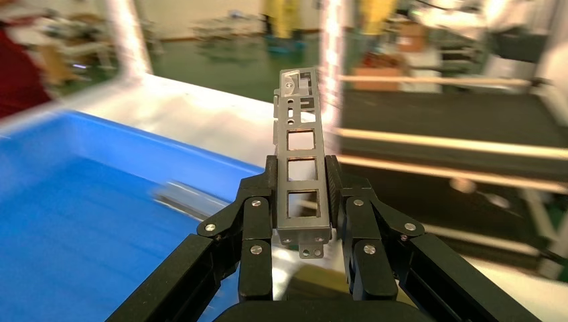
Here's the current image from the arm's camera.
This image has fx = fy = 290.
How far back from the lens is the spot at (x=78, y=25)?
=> 3.466 m.
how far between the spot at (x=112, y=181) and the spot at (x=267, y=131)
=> 0.259 m.
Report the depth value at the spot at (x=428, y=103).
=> 1.310 m.
